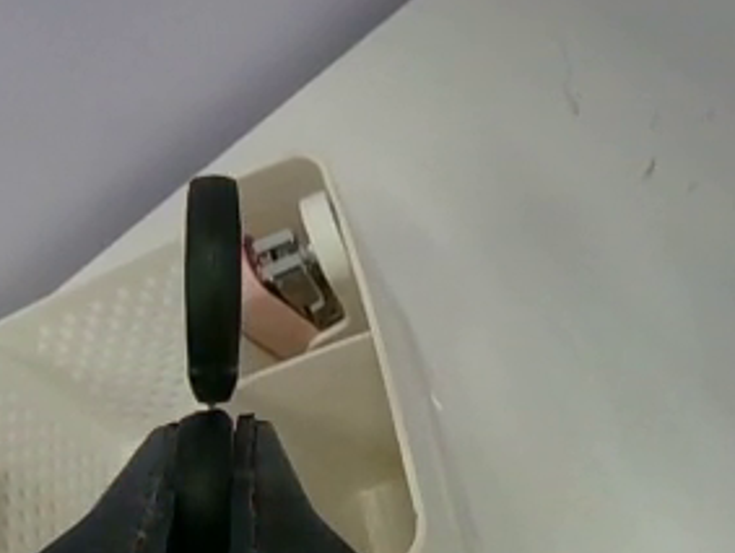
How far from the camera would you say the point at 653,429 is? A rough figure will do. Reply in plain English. The depth of the point at 653,429 is 36 cm.
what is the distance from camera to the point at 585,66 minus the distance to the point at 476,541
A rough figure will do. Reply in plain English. From the viewpoint, the point at 585,66 is farther than the point at 476,541 by approximately 11 cm.
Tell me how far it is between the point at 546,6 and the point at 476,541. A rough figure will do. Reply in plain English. The straight-line distance between the point at 546,6 and the point at 476,541 is 27 cm.
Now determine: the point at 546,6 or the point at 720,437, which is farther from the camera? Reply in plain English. Measured from the camera, the farther of the point at 546,6 and the point at 720,437 is the point at 546,6.
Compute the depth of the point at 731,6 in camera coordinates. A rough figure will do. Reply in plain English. As far as I can tell, the point at 731,6 is 46 cm from the camera.
